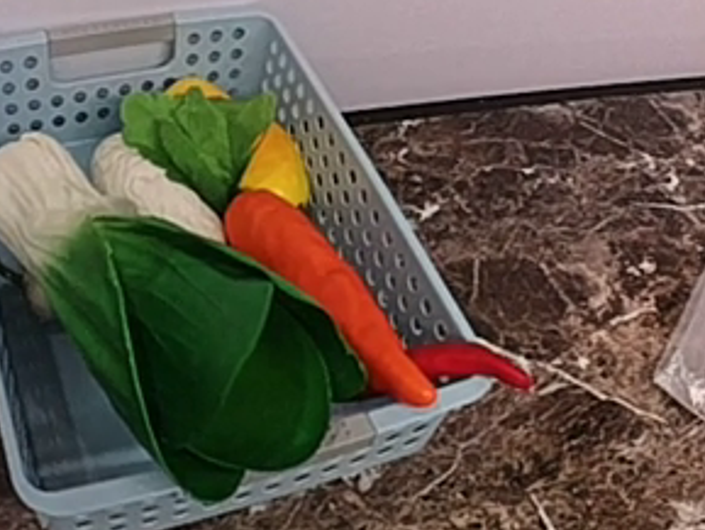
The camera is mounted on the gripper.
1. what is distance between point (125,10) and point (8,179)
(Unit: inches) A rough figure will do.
6 in
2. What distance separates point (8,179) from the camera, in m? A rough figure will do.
0.39 m
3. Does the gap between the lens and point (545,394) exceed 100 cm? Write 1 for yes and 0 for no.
0
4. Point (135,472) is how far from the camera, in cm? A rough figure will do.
38 cm
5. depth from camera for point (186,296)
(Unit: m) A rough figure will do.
0.29 m
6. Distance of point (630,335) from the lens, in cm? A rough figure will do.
51 cm
